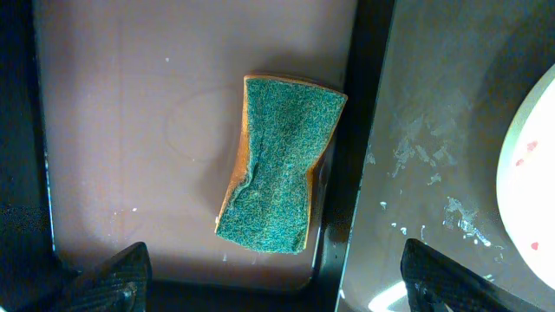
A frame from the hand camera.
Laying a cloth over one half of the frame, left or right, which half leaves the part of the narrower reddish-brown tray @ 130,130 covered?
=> Left
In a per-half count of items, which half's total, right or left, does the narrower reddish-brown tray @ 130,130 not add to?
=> Right
